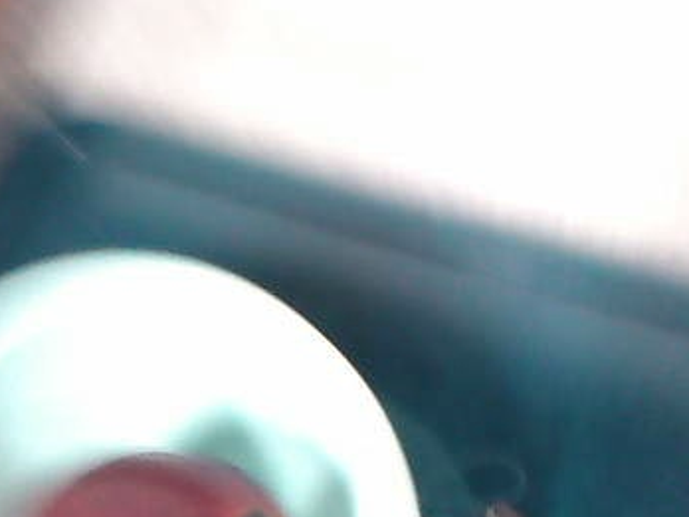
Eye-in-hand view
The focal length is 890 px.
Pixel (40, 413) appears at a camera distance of 0.216 meters.
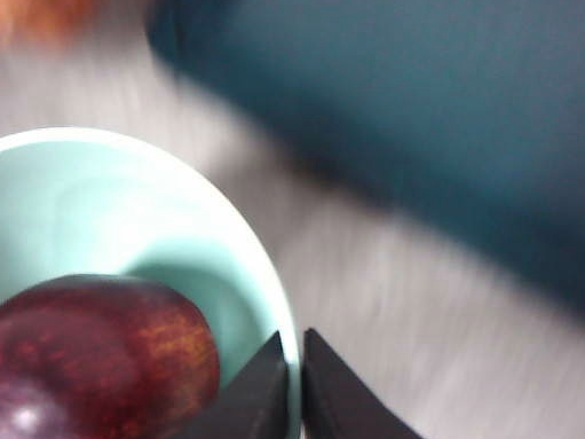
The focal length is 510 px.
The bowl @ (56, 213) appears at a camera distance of 0.159 meters.
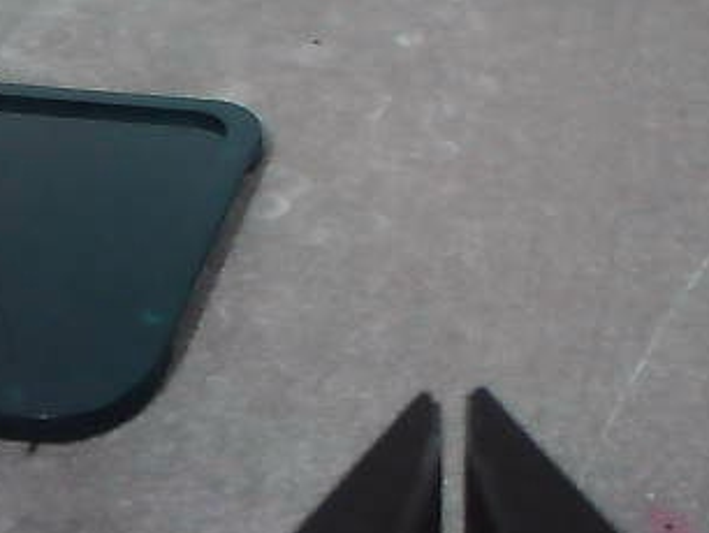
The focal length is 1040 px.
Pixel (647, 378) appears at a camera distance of 0.291 meters.
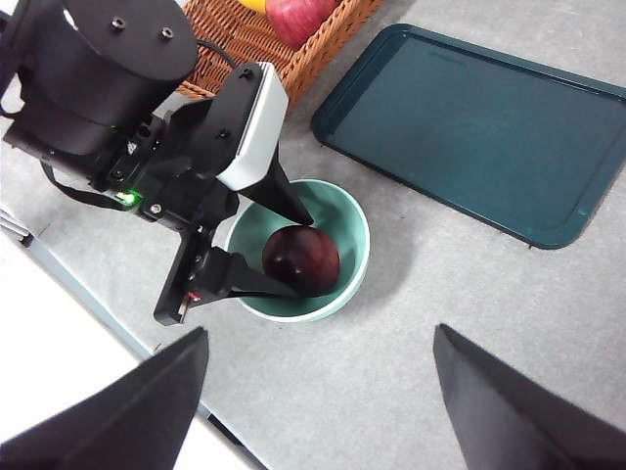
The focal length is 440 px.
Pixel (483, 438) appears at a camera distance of 0.093 meters.
